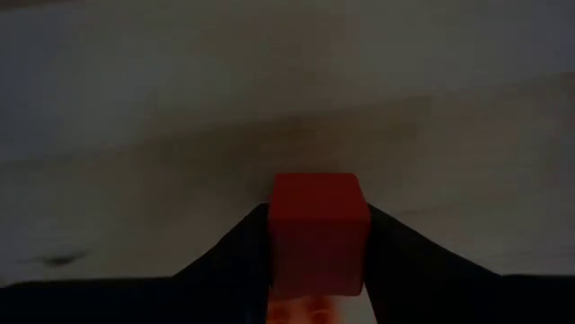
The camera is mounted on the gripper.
### Estimate how far from the lens the red block @ (319, 233) is. Roughly is fine.
Approx. 9 centimetres.

### will need to grip the red block @ (319, 233), how wide is it
Roughly is fine.
Approx. 3 centimetres.

### Give me a length estimate for the red block @ (319, 233). Roughly is fine.
Approx. 4 centimetres.

